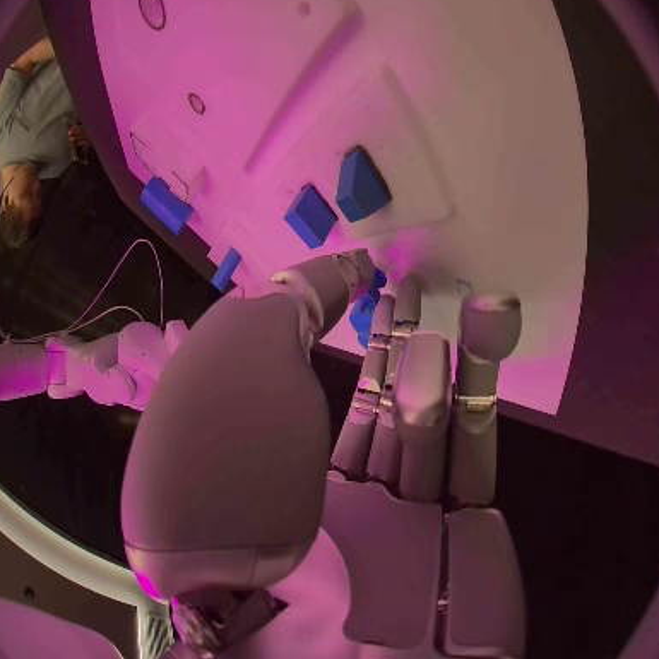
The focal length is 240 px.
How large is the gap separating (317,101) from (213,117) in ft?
0.222

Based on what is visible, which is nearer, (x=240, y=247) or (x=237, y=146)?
(x=237, y=146)

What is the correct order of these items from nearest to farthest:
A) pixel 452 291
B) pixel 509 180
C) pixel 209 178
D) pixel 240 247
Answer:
pixel 509 180 < pixel 452 291 < pixel 209 178 < pixel 240 247

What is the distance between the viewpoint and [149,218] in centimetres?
43.2

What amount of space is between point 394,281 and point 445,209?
0.066 metres

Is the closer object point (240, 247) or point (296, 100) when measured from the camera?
point (296, 100)

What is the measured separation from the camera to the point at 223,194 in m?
0.182

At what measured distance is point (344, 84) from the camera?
69 millimetres

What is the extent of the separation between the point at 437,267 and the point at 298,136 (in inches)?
3.60

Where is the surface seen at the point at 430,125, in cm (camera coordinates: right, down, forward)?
(3.6, -5.8, 6.7)

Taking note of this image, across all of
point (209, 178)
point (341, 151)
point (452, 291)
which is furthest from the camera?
point (209, 178)

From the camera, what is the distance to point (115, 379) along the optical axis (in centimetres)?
26.3

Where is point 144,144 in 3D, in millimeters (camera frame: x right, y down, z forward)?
(-148, -124, 130)

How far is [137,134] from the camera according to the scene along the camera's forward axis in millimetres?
124

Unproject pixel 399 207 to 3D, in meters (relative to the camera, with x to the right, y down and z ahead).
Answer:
(0.033, -0.046, 0.102)

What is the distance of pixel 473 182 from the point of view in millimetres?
74

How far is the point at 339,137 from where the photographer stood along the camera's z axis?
88 mm

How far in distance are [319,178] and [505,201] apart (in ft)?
0.288

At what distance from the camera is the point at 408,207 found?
99 mm

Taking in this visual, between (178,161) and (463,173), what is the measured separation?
7.68 inches

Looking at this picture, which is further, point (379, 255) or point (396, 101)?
point (379, 255)

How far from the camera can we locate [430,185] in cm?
8.5

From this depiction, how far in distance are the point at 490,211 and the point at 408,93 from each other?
0.049 metres
